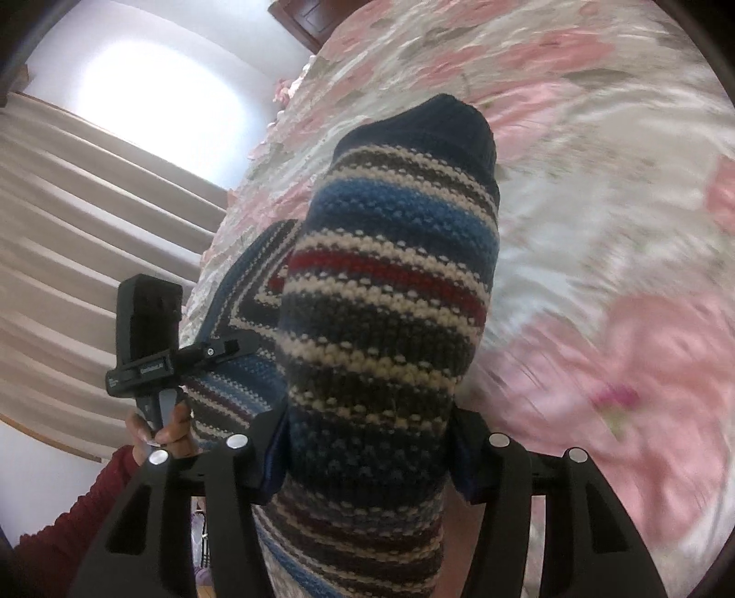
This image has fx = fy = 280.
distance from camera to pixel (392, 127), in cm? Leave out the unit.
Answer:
10.3
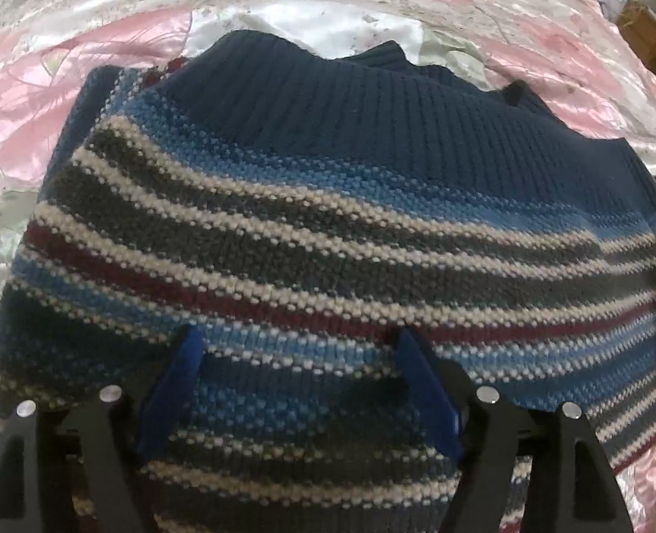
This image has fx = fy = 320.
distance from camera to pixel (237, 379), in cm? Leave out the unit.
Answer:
10.4
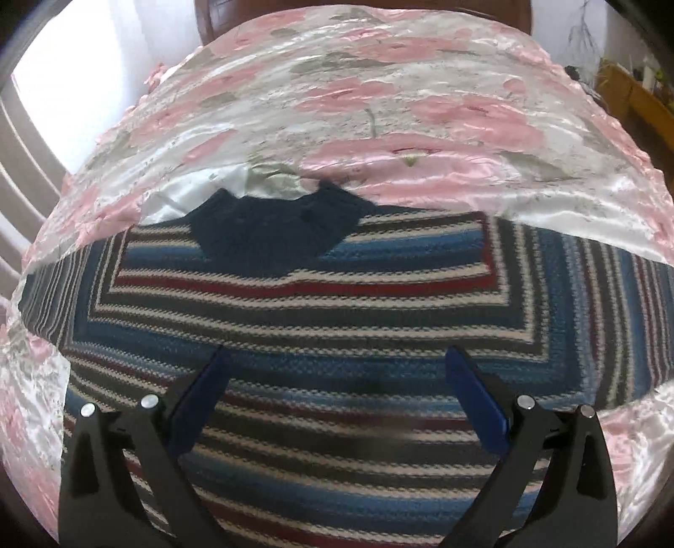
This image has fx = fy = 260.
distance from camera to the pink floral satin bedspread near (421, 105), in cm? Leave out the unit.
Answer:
32.4
